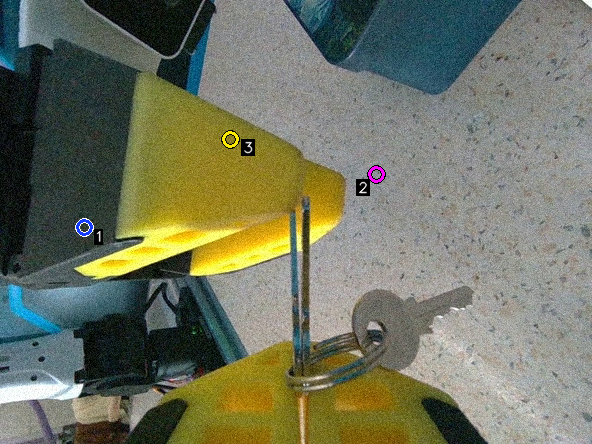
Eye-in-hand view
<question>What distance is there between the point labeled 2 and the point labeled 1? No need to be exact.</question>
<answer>20cm</answer>
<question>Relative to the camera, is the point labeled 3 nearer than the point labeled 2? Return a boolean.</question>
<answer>true</answer>
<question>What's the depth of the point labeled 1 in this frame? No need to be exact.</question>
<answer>8cm</answer>
